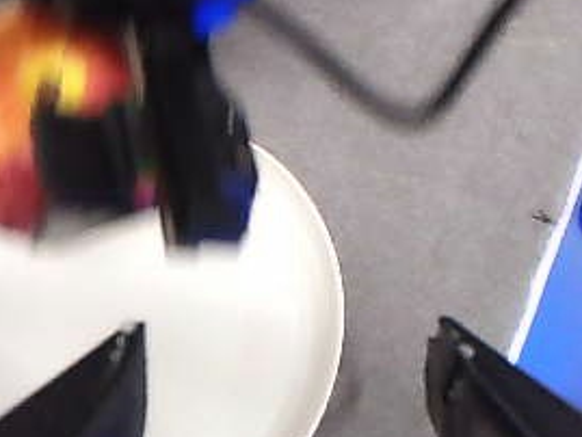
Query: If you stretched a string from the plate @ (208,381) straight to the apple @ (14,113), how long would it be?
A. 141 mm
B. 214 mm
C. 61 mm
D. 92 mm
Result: B
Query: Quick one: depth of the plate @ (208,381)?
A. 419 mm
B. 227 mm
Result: A
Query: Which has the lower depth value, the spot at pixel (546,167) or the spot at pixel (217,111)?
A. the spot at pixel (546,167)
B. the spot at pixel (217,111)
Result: B
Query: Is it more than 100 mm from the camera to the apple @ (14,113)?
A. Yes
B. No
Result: A
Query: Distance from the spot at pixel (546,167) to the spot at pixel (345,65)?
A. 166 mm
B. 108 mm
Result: B
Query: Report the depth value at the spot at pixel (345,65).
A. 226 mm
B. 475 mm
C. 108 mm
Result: B
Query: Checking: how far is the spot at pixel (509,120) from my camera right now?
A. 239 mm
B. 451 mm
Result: B
